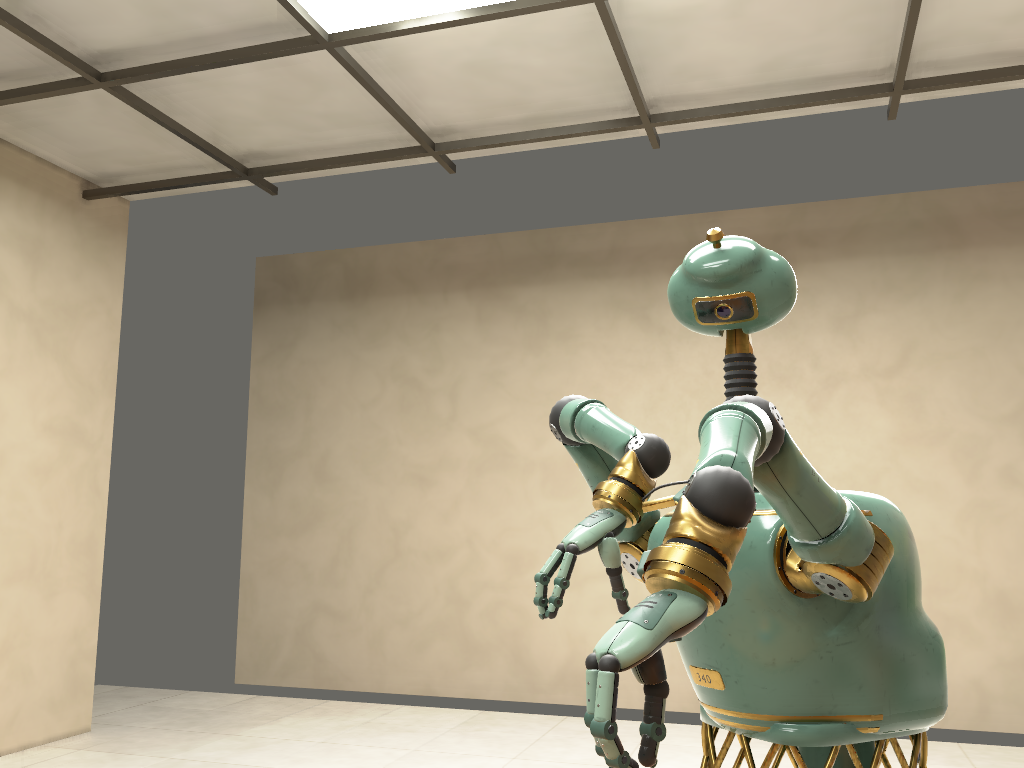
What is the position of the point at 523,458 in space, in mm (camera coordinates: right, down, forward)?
(88, 570, 6940)

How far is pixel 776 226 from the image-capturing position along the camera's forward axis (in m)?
6.623

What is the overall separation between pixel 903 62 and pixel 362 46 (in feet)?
8.035

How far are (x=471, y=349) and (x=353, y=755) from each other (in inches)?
127.06

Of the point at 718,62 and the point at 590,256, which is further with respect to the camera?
the point at 590,256

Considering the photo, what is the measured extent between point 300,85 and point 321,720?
157.09 inches

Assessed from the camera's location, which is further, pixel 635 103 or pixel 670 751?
pixel 670 751

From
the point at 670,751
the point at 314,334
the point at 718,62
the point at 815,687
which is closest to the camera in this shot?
the point at 815,687

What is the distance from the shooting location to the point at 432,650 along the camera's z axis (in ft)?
22.729

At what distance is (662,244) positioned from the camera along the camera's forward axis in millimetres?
6863

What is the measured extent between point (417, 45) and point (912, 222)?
3.910 m

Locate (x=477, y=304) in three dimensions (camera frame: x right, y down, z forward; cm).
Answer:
(-27.6, -63.5, 725.2)

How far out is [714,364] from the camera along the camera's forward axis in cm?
660.7

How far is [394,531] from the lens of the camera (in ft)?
23.530

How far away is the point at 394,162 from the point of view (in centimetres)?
551.8

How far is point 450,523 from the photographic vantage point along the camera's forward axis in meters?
7.040

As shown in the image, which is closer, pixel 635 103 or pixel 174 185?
pixel 635 103

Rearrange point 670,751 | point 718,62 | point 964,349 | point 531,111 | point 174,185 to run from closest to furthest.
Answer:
1. point 718,62
2. point 531,111
3. point 670,751
4. point 174,185
5. point 964,349

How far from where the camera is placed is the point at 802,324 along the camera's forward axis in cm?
646.1

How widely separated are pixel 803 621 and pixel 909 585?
17.3cm

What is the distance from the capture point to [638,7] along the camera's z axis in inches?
152.40

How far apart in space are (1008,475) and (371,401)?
4.653 meters

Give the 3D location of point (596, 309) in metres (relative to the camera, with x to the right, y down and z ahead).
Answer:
(0.646, -0.570, 6.944)
